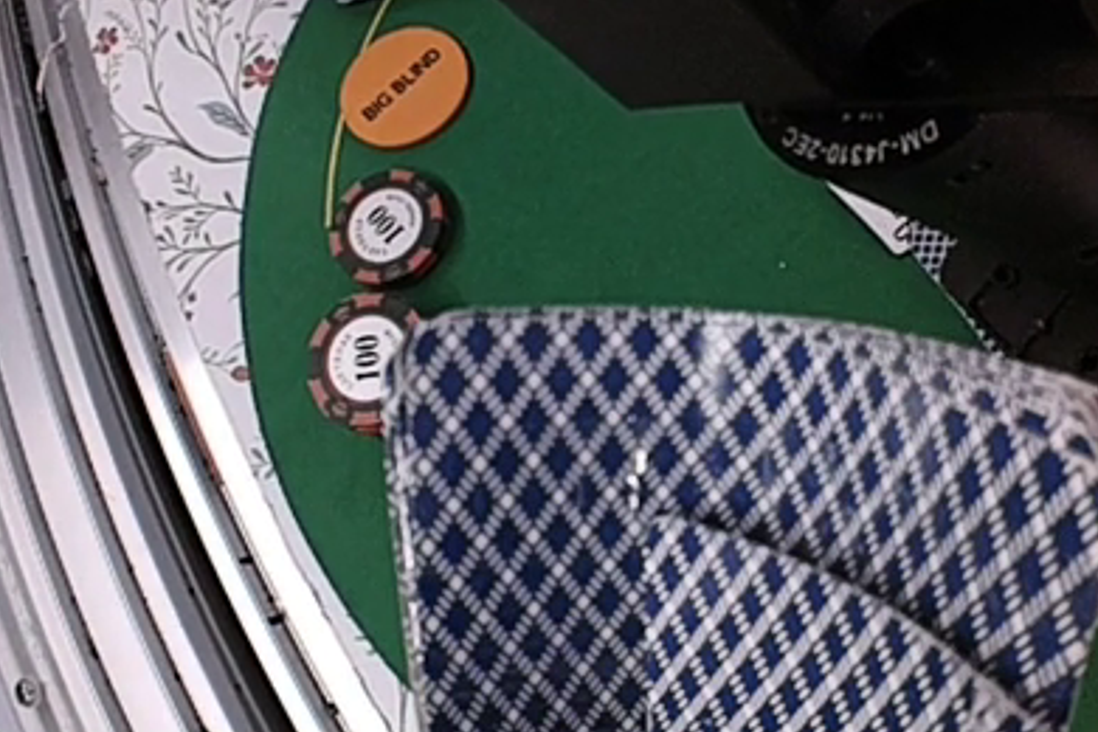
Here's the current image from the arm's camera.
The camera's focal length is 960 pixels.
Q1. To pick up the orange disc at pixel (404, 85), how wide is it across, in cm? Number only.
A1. 4.9

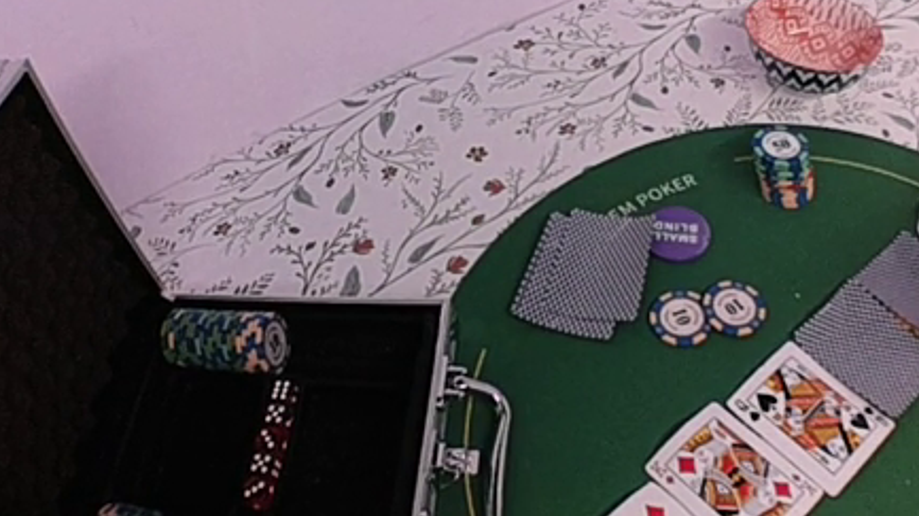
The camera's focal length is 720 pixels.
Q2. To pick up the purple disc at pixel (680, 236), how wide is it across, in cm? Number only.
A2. 3.8

